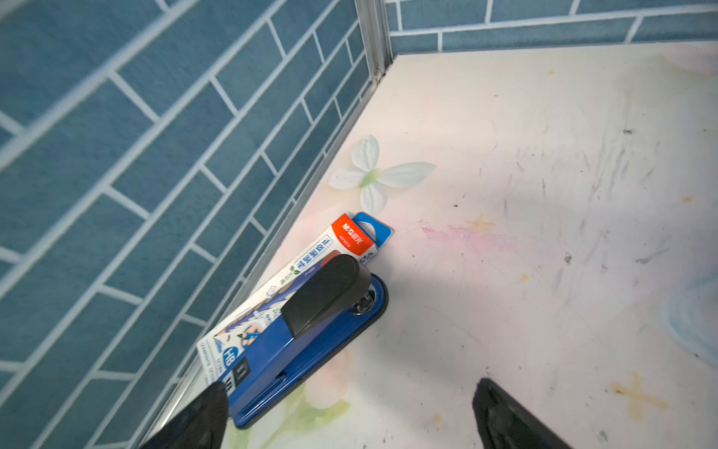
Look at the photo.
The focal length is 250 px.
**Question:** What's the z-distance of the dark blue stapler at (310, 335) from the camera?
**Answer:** ~18.0 cm

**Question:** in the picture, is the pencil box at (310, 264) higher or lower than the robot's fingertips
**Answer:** Higher

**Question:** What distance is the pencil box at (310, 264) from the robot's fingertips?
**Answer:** ~15.6 cm

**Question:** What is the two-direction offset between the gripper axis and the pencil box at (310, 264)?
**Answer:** 3.9 cm left / 4.2 cm down

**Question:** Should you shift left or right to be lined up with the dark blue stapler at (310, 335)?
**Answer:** Left

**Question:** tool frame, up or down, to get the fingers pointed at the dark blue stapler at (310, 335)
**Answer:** Down

